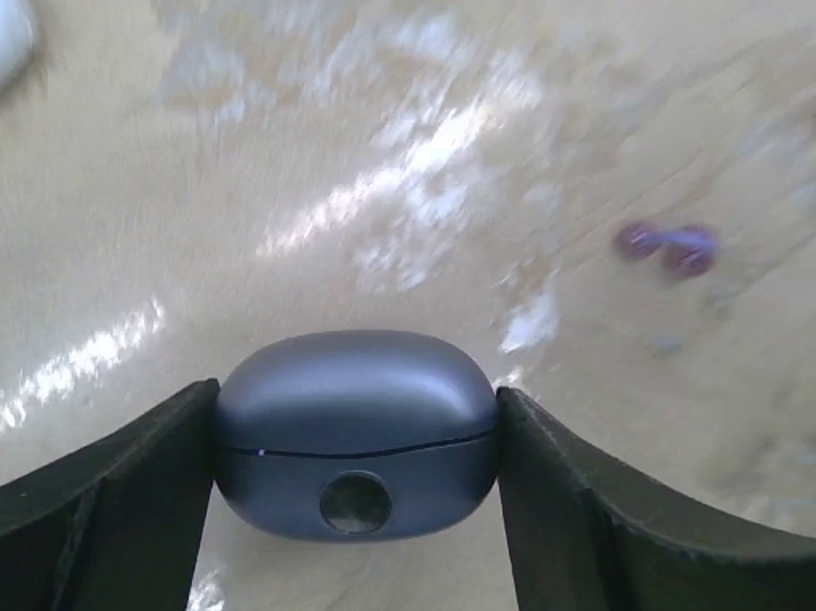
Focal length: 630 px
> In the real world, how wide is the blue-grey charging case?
Somewhere near 5.9 cm.
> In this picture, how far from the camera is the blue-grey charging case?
It's 12.4 cm away.
